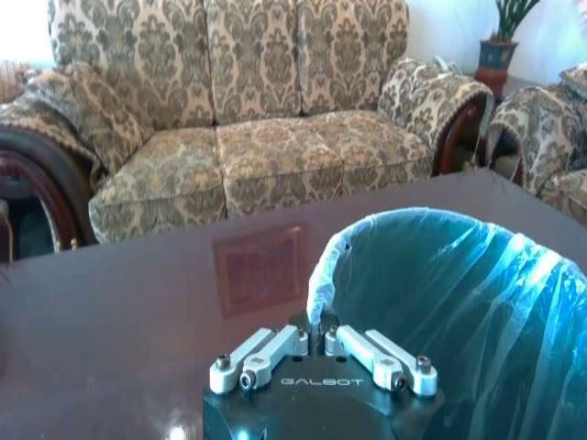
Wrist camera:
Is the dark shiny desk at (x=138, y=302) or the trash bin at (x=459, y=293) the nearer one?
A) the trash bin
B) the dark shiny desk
A
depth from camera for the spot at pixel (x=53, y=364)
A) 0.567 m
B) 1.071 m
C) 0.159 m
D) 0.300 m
A
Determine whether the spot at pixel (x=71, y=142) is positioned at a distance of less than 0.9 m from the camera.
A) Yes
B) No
B
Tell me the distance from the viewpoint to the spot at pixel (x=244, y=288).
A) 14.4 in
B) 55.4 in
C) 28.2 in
C
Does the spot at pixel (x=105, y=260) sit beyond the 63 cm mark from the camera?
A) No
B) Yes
B
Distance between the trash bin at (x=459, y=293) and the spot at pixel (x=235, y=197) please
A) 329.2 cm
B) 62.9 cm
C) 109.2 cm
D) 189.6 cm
C
